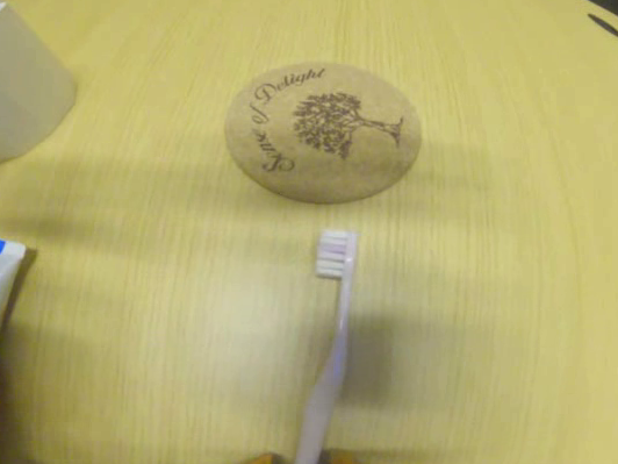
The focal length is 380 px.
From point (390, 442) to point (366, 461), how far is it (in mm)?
14

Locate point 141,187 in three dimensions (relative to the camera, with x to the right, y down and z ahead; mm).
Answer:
(-80, -28, 168)

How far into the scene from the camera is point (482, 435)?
0.126 m

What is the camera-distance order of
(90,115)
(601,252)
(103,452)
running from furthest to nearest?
1. (90,115)
2. (601,252)
3. (103,452)

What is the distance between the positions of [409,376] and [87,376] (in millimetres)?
143

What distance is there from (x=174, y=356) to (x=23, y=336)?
0.291 ft

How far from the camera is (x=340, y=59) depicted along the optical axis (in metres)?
0.200

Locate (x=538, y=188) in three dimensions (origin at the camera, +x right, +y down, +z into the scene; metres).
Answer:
(0.119, -0.032, 0.170)

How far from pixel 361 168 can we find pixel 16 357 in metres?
0.201

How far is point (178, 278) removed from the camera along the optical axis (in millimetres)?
152

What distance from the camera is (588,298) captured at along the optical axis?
148 mm

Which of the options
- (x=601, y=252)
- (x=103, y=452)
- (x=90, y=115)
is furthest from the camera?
(x=90, y=115)

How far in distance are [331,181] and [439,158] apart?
0.188 feet

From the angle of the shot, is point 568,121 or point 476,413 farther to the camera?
point 568,121

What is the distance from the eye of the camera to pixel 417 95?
7.46 inches

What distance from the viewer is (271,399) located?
0.133 meters

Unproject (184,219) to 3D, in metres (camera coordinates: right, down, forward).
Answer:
(-0.056, -0.008, 0.162)

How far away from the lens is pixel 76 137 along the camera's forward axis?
18.3 cm

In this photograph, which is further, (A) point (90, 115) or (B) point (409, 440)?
(A) point (90, 115)

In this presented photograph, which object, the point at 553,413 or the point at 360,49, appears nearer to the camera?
the point at 553,413

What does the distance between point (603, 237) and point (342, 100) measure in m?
0.163

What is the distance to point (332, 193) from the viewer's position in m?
0.162

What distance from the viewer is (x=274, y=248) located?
0.156 metres
